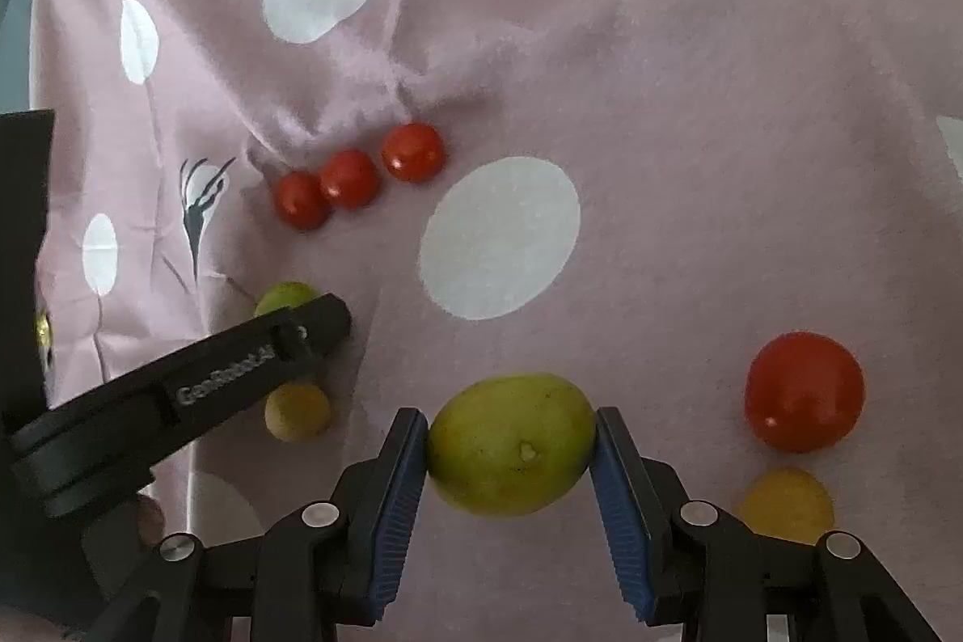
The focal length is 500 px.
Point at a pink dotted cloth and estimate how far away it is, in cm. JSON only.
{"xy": [743, 27], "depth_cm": 15.6}
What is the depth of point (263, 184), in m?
0.230
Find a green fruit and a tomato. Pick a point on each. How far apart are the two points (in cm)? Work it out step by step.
Green fruit: pixel (509, 444), depth ≈ 9.8 cm
Tomato: pixel (805, 389), depth ≈ 9.9 cm
Difference across the image ≈ 6.8 cm
Depth difference = 9.9 - 9.8 = 0.1 cm
Straight-line distance = sqrt(difference across the image^2 + depth difference^2) = sqrt(6.8^2 + 0.1^2) = 6.8 cm
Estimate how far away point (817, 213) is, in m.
0.132
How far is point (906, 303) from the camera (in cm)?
10.5
